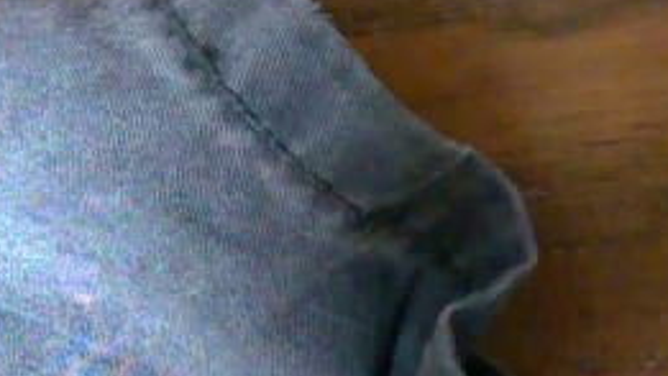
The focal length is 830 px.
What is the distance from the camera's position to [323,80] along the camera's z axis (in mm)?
90

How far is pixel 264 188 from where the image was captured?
0.311ft

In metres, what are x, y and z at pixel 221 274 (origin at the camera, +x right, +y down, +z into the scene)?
(-0.013, 0.010, 0.099)

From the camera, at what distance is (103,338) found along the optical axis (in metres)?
0.109

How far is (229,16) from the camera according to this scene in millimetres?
93

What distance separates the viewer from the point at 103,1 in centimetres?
9.7

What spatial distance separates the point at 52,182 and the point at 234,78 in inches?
1.12

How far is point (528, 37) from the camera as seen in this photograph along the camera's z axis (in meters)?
0.080

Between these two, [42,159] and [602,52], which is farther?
[42,159]

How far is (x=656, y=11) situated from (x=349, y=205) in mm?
38

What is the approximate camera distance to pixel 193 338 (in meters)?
0.103

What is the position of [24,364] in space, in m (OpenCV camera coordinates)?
(-0.042, 0.024, 0.116)

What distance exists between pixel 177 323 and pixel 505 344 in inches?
1.60

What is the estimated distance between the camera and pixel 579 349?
84 mm

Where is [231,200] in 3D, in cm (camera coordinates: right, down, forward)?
(-1.1, 0.2, 9.6)

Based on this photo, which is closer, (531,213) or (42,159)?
(531,213)

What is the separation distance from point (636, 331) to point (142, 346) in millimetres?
60

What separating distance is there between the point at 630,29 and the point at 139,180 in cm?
5.8

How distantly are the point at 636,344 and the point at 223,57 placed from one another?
0.176 ft

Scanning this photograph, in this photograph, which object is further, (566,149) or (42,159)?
(42,159)

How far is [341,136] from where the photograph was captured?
3.55 inches
